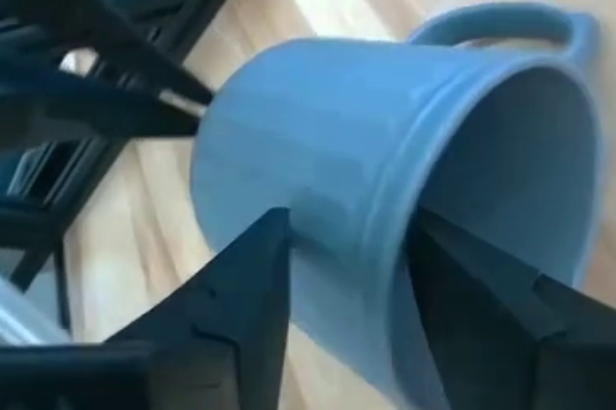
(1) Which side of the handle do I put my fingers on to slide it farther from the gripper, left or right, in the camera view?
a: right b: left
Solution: b: left
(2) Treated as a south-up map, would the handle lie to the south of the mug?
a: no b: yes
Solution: b: yes
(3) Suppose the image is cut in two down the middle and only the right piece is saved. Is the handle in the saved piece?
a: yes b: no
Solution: a: yes
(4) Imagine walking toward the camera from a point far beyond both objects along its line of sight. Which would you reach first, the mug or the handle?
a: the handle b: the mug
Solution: a: the handle
